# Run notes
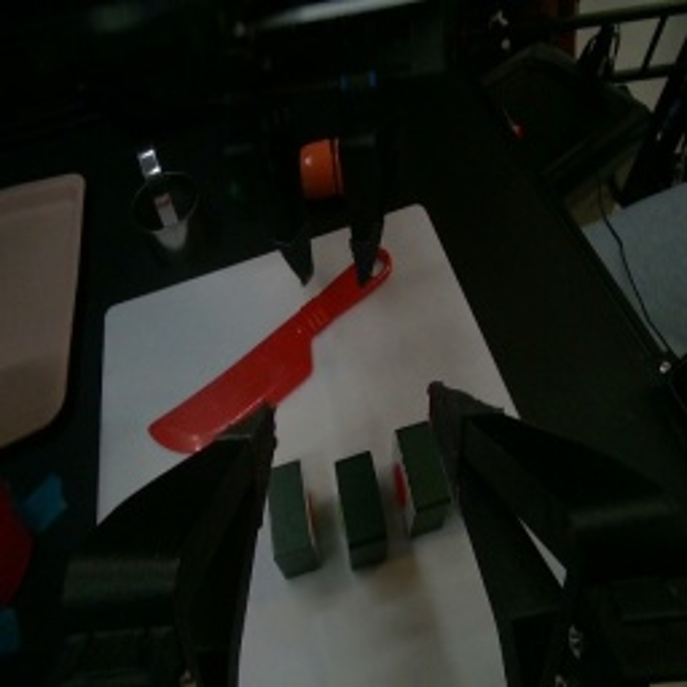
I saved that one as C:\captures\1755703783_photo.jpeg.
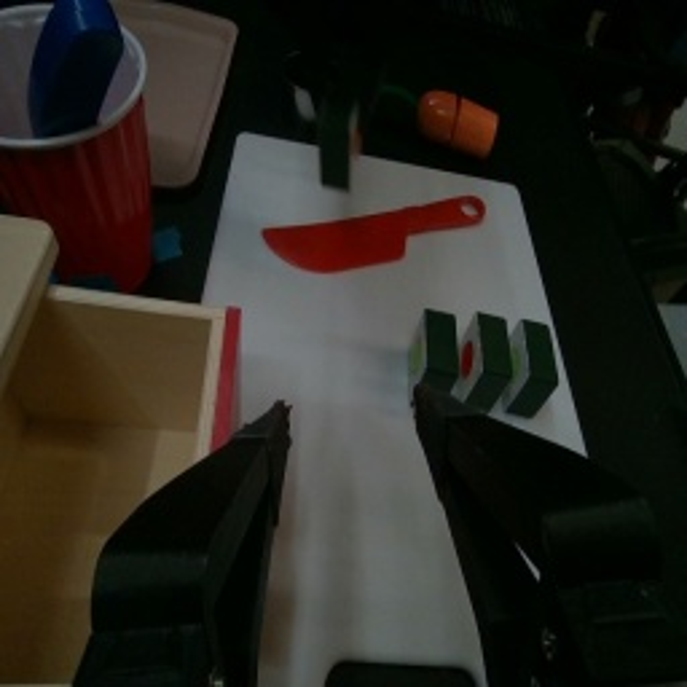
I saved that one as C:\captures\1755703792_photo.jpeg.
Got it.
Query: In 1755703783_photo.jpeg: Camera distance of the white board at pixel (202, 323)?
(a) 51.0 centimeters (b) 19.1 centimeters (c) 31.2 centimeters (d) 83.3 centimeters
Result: (c)
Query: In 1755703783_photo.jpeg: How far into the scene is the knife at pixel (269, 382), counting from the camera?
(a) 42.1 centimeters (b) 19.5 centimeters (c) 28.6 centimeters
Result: (c)
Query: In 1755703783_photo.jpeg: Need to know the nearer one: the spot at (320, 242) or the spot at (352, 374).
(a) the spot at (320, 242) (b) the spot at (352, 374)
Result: (b)
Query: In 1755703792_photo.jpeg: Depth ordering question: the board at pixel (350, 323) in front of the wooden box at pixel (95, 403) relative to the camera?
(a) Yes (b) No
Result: (b)
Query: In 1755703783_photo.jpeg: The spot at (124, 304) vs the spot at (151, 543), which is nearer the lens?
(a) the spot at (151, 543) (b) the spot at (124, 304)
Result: (a)
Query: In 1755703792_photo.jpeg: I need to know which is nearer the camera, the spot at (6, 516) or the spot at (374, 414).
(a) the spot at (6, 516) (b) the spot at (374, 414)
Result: (a)
